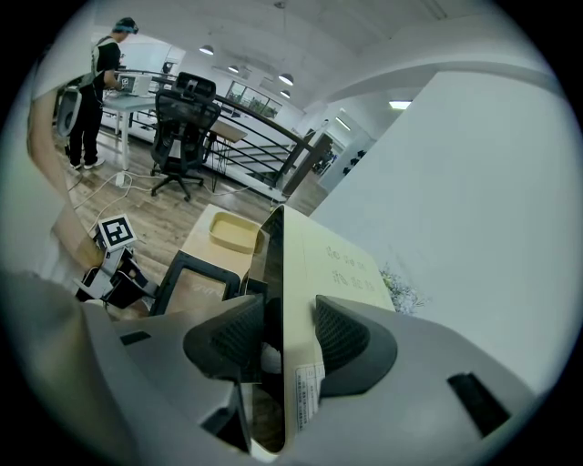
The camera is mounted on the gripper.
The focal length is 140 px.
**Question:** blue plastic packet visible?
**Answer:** no

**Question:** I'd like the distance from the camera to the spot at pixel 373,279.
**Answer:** 18.1 cm

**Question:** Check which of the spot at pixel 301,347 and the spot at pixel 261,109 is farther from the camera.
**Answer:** the spot at pixel 261,109

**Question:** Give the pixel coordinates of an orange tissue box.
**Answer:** orange tissue box not visible

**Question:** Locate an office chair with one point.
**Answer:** 188,118

